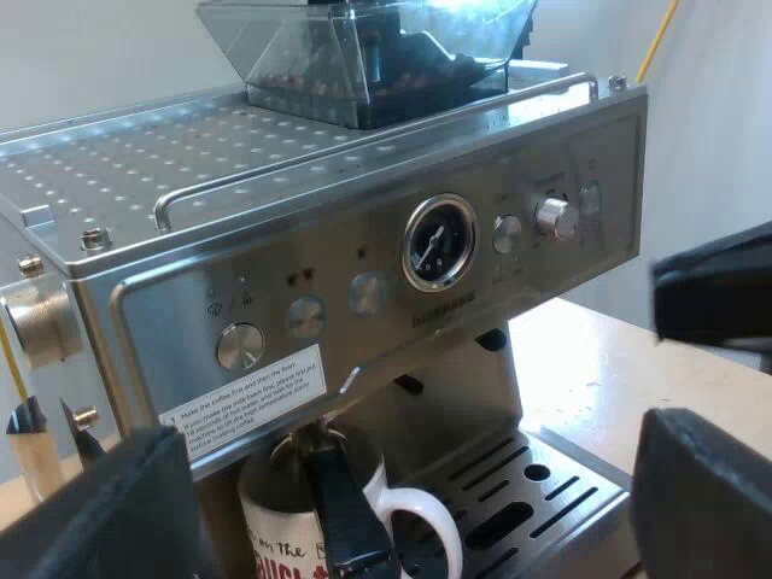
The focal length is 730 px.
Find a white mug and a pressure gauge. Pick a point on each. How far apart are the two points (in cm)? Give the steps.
White mug: at (282, 525), depth: about 37.3 cm
Pressure gauge: at (440, 232), depth: about 32.9 cm
Difference across the image: about 16.4 cm
Depth difference = 37.3 - 32.9 = 4.4 cm
Distance = sqrt(difference across the image^2 + depth difference^2) = sqrt(16.4^2 + 4.4^2) = 17.0 cm
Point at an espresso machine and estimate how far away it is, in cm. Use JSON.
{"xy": [309, 241], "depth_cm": 28.4}
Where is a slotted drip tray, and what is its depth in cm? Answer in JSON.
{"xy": [515, 495], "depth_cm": 50.3}
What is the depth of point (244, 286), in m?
0.271
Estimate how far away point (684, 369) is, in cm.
72.1
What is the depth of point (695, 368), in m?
0.720
